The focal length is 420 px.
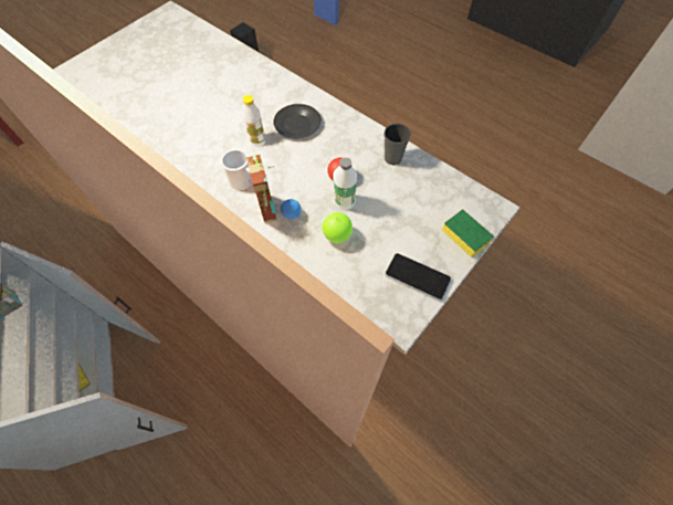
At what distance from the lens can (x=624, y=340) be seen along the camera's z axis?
1.874 m

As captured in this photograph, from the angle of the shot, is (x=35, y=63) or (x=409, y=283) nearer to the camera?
(x=35, y=63)

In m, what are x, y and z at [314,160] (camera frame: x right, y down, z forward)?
(-0.066, -0.274, 1.258)

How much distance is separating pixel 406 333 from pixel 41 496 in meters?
1.598

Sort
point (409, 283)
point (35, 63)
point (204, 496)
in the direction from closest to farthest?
point (35, 63) → point (409, 283) → point (204, 496)

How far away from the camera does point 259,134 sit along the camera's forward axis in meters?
1.241

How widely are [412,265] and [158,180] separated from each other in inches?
26.35

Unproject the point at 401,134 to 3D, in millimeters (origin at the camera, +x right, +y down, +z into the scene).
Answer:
(186, -338, 1208)

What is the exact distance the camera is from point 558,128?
8.135 feet

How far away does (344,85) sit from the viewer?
8.740 feet

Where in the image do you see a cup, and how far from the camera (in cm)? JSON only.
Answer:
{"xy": [396, 149], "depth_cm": 117.7}

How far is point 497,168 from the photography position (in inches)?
92.12

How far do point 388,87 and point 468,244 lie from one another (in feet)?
6.149

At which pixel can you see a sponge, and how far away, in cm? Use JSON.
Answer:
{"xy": [466, 232], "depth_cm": 109.2}

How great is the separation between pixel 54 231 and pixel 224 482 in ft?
5.016

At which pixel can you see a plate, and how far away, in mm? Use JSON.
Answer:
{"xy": [296, 121], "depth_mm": 1331}

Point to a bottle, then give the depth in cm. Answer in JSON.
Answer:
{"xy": [253, 122], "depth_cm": 119.5}

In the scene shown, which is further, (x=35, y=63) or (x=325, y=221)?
(x=325, y=221)

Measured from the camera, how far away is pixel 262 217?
3.693ft

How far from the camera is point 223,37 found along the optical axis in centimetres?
154.0

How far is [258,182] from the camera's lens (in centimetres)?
100.4
